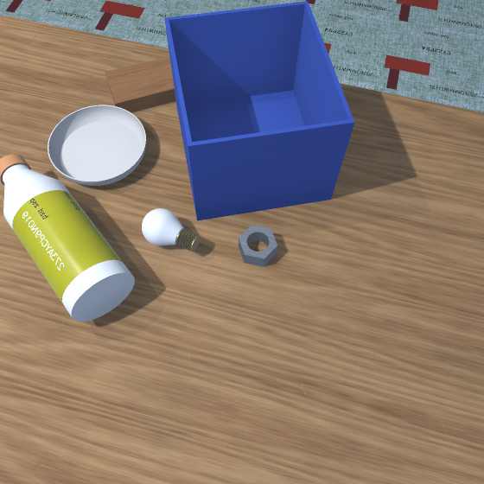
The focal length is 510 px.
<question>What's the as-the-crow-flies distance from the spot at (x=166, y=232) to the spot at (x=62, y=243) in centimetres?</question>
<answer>9.0 cm</answer>
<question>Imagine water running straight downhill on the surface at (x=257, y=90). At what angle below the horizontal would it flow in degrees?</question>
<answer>89 deg</answer>
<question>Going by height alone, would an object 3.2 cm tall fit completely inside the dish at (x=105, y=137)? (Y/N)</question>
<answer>N</answer>
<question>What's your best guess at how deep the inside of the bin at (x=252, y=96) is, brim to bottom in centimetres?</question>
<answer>11.1 cm</answer>
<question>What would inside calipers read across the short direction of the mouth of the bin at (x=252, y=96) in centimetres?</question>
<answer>12.9 cm</answer>
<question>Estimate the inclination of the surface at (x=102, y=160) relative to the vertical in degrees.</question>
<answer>90 deg</answer>
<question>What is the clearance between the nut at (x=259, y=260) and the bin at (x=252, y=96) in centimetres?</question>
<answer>2.4 cm</answer>
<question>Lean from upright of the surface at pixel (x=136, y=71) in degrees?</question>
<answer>90 deg</answer>
